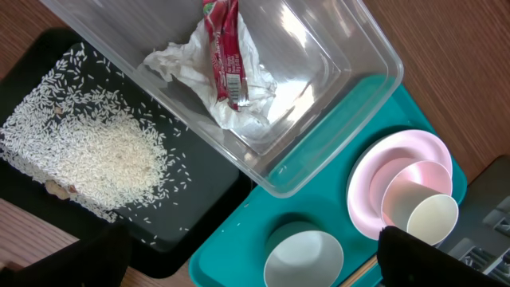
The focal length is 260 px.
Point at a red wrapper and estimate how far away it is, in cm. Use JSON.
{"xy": [224, 40], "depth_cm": 27.0}
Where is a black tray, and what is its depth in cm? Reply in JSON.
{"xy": [209, 200], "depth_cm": 35.9}
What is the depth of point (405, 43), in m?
0.360
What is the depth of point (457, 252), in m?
0.411
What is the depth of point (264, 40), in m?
0.317
